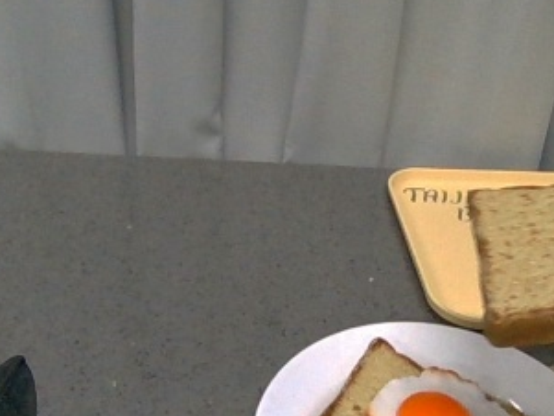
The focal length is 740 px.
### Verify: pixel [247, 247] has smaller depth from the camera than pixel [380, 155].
Yes.

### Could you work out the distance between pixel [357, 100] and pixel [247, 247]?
Roughly 19.0 centimeters.

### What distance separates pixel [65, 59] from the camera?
Roughly 68.3 centimeters from the viewpoint.

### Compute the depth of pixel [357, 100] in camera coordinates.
Maybe 69.7 centimeters.

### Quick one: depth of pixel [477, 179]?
I'd say 71.5 centimeters.

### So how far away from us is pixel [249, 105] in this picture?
Looks like 71.2 centimeters.

